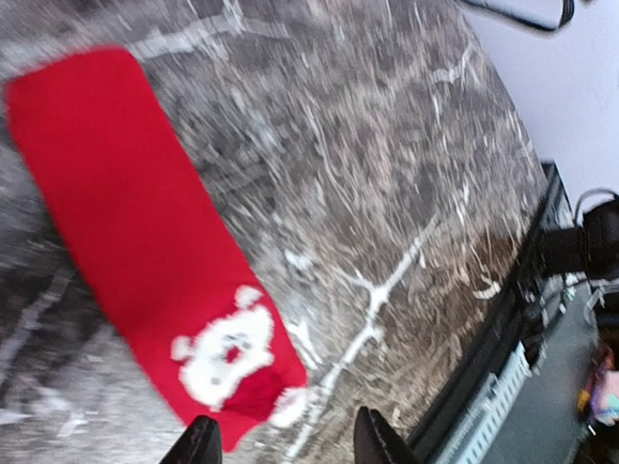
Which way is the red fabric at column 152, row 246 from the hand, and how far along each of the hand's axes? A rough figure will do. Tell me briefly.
Should be 7 centimeters left, 1 centimeter up and 10 centimeters forward.
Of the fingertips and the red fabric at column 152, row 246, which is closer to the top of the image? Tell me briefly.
The red fabric at column 152, row 246 is nearer the top of the image than the fingertips.
